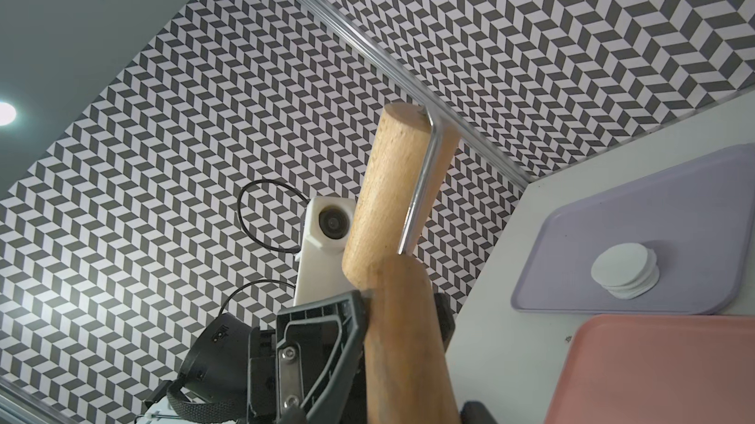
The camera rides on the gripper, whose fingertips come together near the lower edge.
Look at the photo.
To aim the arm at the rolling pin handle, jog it 0.4 in right and 0.6 in up.
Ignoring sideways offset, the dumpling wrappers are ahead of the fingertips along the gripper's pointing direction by 10.2 in.
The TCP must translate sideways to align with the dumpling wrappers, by 12.5 in right.
